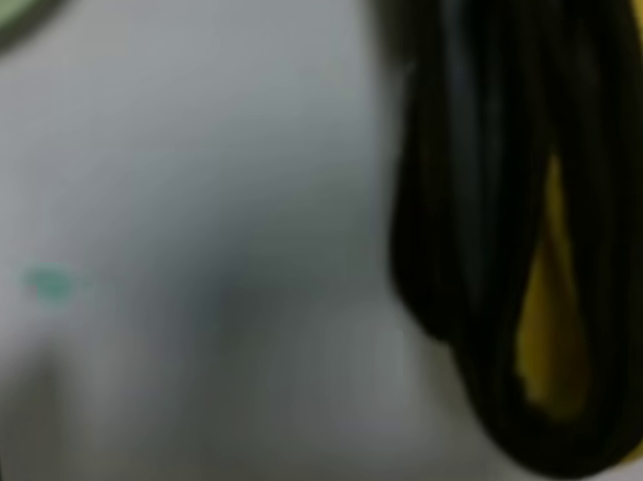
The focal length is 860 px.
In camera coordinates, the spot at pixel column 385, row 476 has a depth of 22 centimetres.
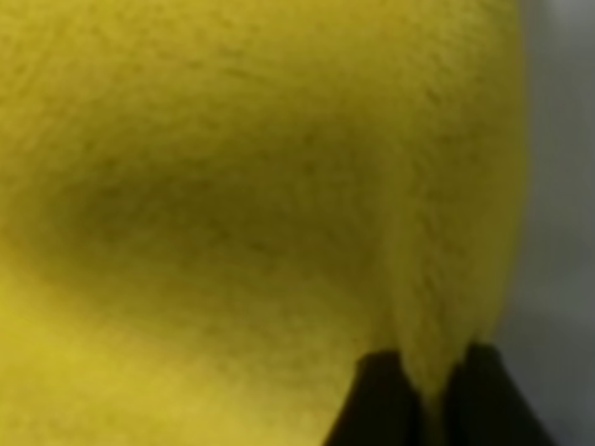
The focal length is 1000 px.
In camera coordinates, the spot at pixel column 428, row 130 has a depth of 12 centimetres.
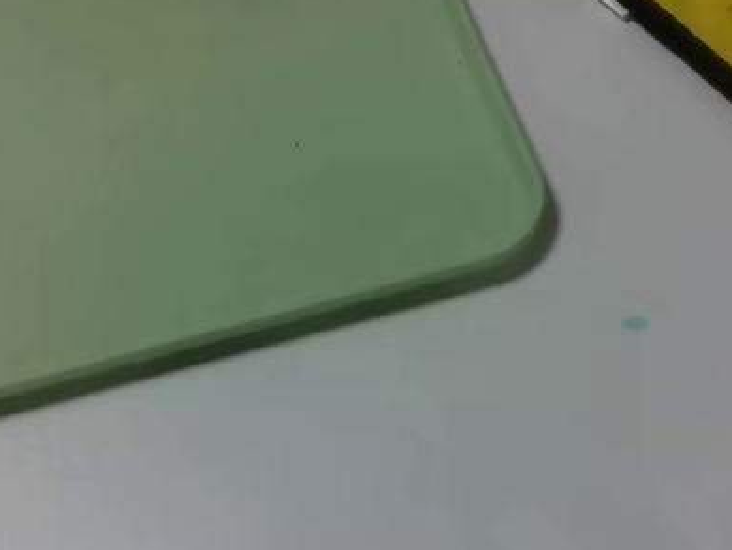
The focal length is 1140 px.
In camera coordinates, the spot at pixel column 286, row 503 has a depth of 39 centimetres.
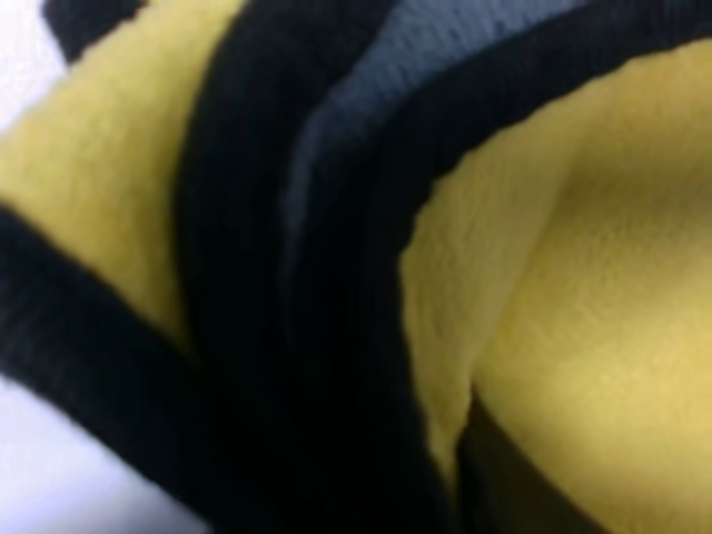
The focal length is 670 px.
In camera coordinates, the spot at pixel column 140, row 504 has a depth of 11 centimetres.
